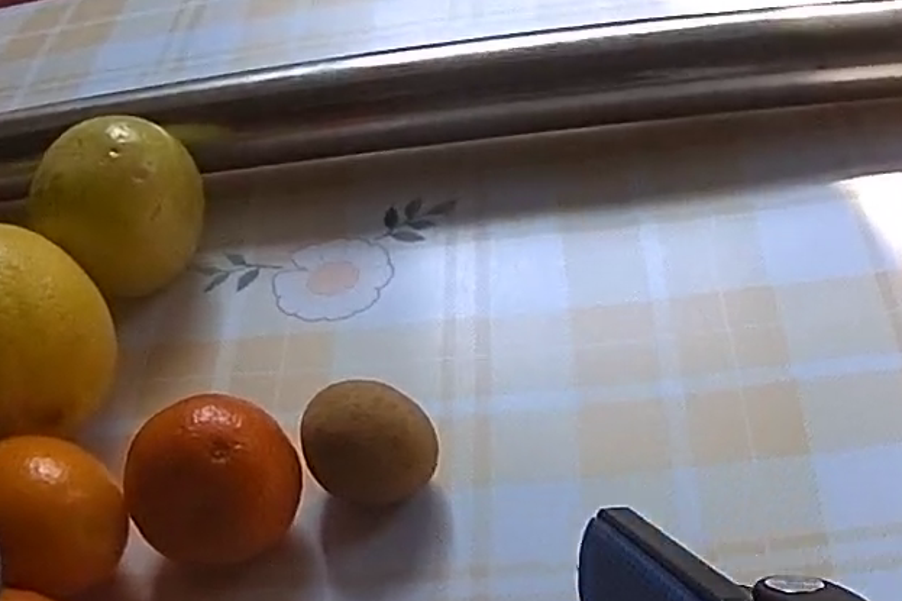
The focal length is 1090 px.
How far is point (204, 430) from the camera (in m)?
0.21
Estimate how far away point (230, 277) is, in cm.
28.7
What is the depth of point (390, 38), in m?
0.35
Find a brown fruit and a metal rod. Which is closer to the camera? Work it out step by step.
Brown fruit: pixel (367, 438), depth ≈ 21.1 cm
Metal rod: pixel (898, 45), depth ≈ 25.8 cm
Depths: 21.1 < 25.8
Closer to the camera: brown fruit
